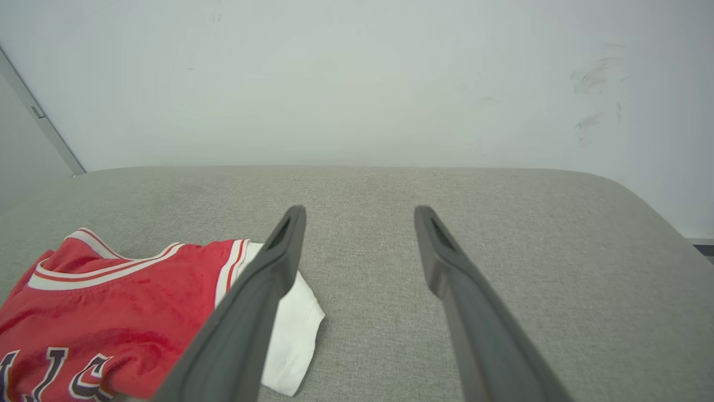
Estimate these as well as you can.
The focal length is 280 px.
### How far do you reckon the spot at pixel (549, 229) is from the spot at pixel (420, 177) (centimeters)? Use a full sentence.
In the real scene, the spot at pixel (549, 229) and the spot at pixel (420, 177) are separated by 18.6 centimeters, point to point.

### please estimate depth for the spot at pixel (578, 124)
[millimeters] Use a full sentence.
The range from the camera to the spot at pixel (578, 124) is 549 millimeters.

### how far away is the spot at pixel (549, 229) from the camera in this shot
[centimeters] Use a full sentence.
The camera is separated from the spot at pixel (549, 229) by 31.9 centimeters.

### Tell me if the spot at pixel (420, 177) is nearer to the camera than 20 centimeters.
No

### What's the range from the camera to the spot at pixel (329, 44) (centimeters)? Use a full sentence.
From the lens, the spot at pixel (329, 44) is about 54.1 centimeters away.

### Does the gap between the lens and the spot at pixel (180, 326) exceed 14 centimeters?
Yes

